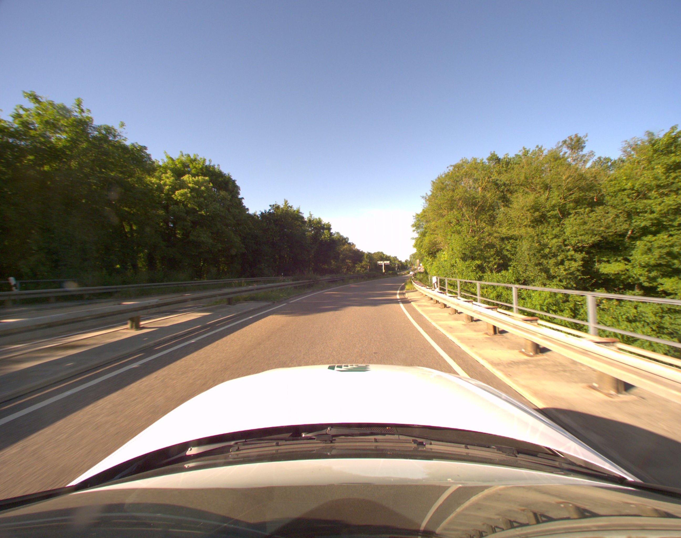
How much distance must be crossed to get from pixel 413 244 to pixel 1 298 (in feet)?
111

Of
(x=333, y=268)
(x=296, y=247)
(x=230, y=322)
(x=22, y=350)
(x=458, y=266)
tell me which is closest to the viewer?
(x=22, y=350)

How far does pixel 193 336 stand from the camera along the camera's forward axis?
5640mm

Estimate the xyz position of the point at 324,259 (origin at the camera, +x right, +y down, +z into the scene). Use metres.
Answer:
(-3.98, -1.51, 49.04)

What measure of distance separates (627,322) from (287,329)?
13.4 meters

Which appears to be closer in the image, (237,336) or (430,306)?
(237,336)

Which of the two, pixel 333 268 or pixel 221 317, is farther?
pixel 333 268

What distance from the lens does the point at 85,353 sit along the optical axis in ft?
13.9

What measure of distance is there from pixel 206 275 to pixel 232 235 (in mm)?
5636

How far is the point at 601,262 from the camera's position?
14942mm

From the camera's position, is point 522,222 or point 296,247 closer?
point 522,222

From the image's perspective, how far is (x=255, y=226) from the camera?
32978 millimetres

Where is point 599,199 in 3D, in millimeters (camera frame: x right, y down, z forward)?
(15025, -3946, 15034)

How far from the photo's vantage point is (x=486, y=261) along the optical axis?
1613 centimetres

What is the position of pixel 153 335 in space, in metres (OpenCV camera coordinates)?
(-4.09, 1.42, 5.42)

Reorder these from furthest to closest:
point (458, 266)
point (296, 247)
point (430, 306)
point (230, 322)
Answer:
1. point (296, 247)
2. point (458, 266)
3. point (430, 306)
4. point (230, 322)

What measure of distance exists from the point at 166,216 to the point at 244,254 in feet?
35.6

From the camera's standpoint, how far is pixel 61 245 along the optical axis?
13.4m

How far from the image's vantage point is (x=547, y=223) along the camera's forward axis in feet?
48.5

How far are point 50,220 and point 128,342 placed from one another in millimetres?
14323

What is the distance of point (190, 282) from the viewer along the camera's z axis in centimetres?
1896

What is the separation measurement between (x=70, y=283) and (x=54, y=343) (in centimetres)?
1133

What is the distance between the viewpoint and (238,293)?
983 cm
